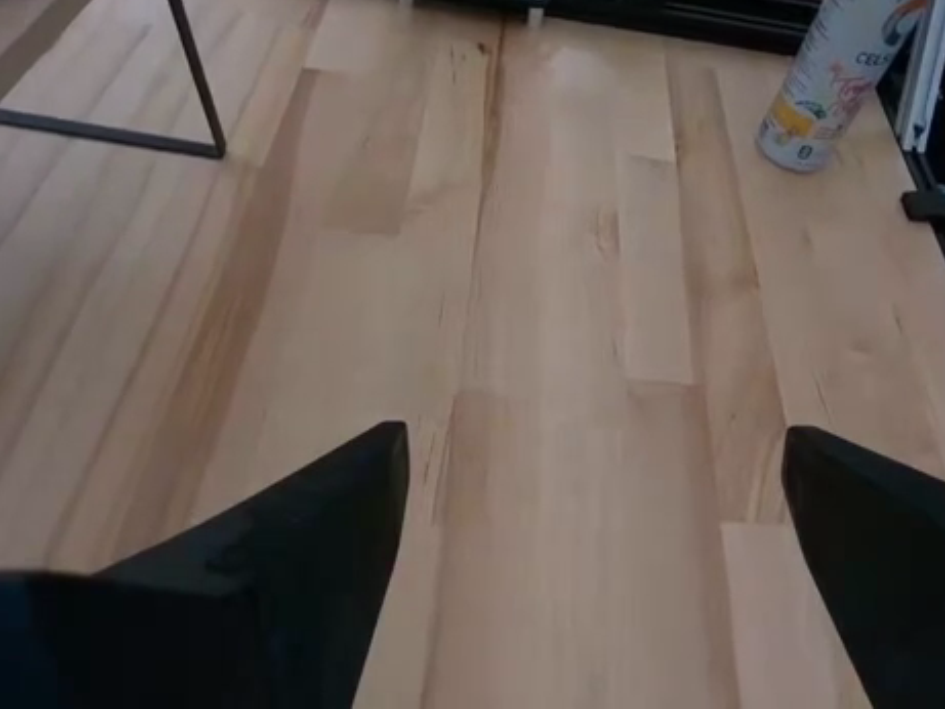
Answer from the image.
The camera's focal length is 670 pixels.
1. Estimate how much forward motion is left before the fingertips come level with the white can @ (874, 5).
34.3 cm
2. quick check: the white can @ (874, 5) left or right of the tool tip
Right
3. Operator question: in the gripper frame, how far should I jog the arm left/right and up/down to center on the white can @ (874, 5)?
Right by 18.0 cm, then up by 11.3 cm
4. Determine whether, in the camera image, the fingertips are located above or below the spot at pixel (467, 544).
Above
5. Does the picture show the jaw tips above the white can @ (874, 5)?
No
